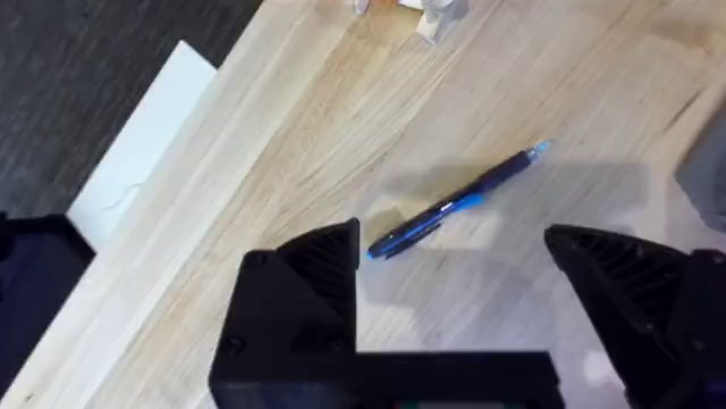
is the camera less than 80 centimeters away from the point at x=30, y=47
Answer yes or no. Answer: No.
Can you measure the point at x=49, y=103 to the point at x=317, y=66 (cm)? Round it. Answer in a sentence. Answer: The 3D distance between the point at x=49, y=103 and the point at x=317, y=66 comes to 191 centimeters.
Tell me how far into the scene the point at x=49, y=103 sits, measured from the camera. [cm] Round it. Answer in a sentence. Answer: The range from the camera to the point at x=49, y=103 is 173 centimeters.
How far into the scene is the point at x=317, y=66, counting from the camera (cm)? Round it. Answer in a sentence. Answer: Looking through the camera, the point at x=317, y=66 is about 34 centimeters away.
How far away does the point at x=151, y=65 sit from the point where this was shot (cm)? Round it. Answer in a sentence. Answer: The camera sees the point at x=151, y=65 at a depth of 157 centimeters.
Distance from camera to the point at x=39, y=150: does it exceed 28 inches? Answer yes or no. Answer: Yes.
